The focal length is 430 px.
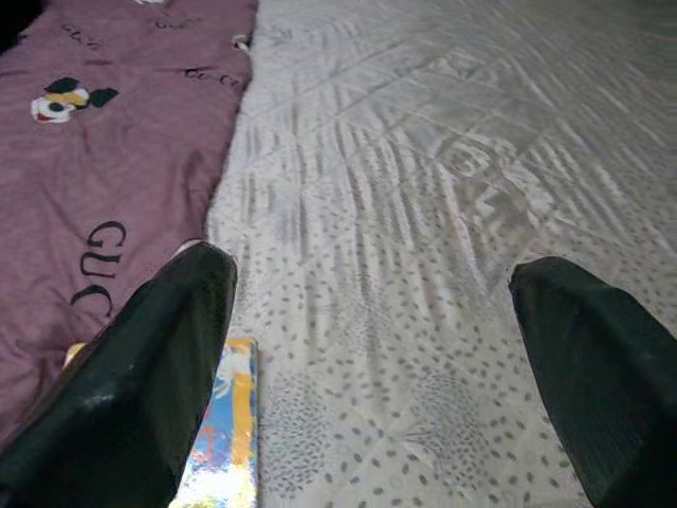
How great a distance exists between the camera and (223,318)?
0.10 metres

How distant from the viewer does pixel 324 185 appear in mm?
611

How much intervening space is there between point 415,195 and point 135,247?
0.36 m

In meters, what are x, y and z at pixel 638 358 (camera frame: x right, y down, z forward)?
(0.043, 0.016, 0.062)

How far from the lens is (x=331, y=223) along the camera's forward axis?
0.56m

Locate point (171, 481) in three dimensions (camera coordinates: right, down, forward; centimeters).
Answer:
(-2.8, 3.8, 7.1)

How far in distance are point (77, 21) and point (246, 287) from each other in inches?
29.77

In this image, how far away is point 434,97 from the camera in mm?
798

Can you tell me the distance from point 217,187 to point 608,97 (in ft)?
2.51

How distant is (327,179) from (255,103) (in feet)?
0.79

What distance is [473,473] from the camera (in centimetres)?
36.9

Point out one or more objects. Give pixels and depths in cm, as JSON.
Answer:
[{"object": "book", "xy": [224, 435], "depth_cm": 36.7}]

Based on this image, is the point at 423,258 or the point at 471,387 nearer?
the point at 471,387

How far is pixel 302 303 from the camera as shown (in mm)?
475

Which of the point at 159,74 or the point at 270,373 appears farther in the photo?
the point at 159,74

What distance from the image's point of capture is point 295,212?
0.57 metres

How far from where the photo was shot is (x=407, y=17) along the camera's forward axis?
3.465 feet

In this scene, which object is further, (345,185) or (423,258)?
(345,185)
